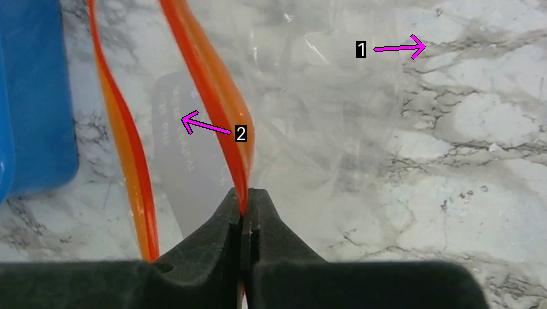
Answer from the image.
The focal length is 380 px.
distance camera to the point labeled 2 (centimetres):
38.2
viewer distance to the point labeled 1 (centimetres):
34.7
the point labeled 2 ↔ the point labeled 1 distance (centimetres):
24.3
